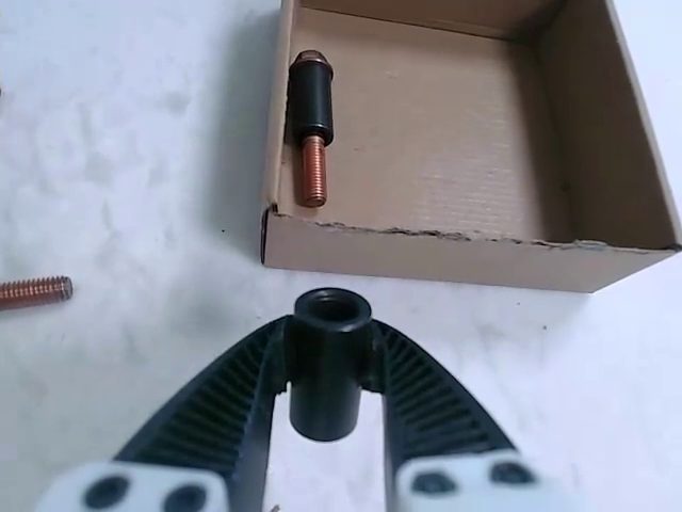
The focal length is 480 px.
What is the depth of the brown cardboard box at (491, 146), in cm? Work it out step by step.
True span ≈ 15.1 cm
Endpoints: (268, 146), (656, 146)
Span in pixels = 656 − 268 = 388 px
Depth = focal length × true span / span in pixels = 480 × 15.1 / 388 = 18.7 cm
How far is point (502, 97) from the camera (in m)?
0.252
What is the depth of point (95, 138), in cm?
20.6
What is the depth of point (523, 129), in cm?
24.6
